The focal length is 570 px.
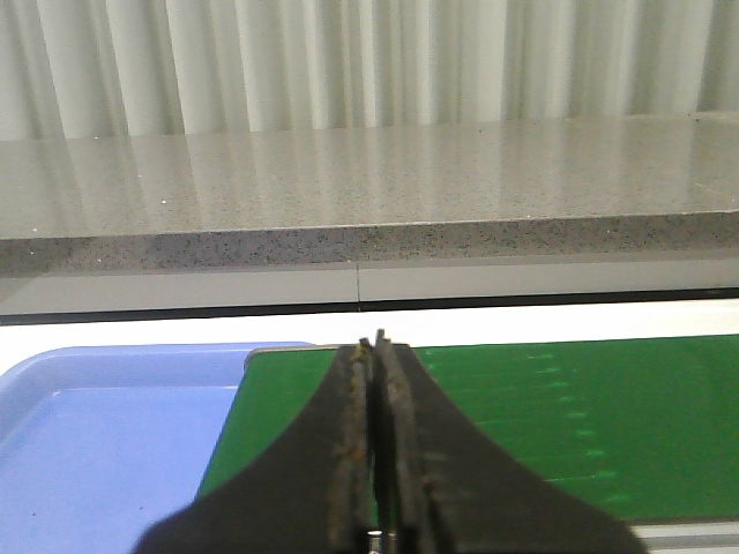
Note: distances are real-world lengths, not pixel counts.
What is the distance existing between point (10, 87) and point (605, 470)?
110.3cm

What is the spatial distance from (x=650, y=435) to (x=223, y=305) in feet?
1.315

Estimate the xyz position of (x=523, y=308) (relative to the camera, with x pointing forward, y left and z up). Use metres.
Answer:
(0.552, -0.148, -0.053)

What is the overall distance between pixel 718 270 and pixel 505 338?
8.90 inches

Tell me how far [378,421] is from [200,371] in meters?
0.371

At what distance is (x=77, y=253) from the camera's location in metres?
0.541

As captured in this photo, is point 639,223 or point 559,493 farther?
point 639,223

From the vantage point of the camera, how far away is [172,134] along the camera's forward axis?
102.0 centimetres

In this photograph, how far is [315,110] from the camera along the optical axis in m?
0.991

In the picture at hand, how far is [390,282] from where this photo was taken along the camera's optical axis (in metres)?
0.557

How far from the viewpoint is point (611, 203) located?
1.832 ft

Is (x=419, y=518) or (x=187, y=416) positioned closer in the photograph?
(x=419, y=518)

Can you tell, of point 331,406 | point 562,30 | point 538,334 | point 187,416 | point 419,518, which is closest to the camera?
point 419,518

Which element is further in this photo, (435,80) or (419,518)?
(435,80)

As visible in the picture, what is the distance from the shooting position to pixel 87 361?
44.4cm

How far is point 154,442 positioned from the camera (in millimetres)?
390

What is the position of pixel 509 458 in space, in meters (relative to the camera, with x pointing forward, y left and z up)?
(0.072, -0.017, -0.026)

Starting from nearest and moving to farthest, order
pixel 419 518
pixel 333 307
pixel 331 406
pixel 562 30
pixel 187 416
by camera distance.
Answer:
pixel 419 518 → pixel 331 406 → pixel 187 416 → pixel 333 307 → pixel 562 30

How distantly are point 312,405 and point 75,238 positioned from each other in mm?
523

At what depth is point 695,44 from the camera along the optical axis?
95.9 cm

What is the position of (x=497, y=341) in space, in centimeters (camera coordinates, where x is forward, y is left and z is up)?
(50.0, -11.1, -7.7)

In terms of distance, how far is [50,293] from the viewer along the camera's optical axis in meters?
0.559

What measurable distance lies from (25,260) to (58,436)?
217mm
